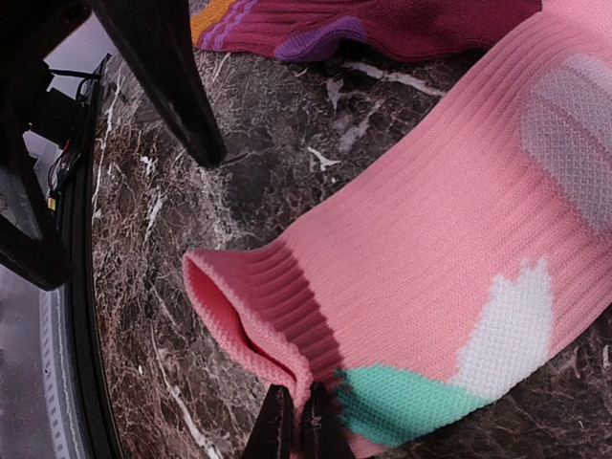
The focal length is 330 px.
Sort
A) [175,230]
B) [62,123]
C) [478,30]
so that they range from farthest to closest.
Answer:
[62,123] > [175,230] > [478,30]

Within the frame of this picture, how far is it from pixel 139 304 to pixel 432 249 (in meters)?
0.153

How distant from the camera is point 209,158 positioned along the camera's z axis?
0.071m

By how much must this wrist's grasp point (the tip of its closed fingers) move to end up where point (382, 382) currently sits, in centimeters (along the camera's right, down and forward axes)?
(2.3, -1.1, -1.3)

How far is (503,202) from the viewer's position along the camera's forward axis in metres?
0.071

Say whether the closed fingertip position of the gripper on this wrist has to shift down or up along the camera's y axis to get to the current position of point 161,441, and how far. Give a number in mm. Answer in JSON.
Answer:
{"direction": "down", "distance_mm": 51}

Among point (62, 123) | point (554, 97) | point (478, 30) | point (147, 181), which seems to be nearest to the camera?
point (554, 97)

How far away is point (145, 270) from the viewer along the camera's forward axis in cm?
17.0

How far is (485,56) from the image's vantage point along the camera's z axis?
0.085m

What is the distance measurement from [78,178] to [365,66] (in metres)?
0.313

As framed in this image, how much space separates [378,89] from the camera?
0.407 feet

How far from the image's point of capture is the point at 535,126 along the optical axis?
66 millimetres

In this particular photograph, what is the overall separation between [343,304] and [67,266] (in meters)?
0.088

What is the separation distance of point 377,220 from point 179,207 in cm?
11.4

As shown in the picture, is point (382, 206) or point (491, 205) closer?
point (491, 205)

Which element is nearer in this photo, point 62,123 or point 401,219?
point 401,219

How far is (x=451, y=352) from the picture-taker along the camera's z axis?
0.072 m

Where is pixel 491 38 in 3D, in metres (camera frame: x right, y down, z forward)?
(0.070, -0.068, 0.089)

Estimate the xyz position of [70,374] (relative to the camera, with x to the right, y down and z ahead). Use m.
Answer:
(-0.172, 0.109, 0.191)

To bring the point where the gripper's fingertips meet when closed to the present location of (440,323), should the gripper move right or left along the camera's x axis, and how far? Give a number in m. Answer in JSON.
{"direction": "right", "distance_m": 0.036}

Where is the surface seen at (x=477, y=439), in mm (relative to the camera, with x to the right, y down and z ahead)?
(50, 58, 69)

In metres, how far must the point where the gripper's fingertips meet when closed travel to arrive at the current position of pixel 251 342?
0.023

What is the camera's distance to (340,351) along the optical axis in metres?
0.091

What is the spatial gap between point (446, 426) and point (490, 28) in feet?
0.439

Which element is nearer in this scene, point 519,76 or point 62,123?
point 519,76

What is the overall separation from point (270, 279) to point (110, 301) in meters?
0.136

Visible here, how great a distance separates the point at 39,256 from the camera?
0.076 meters
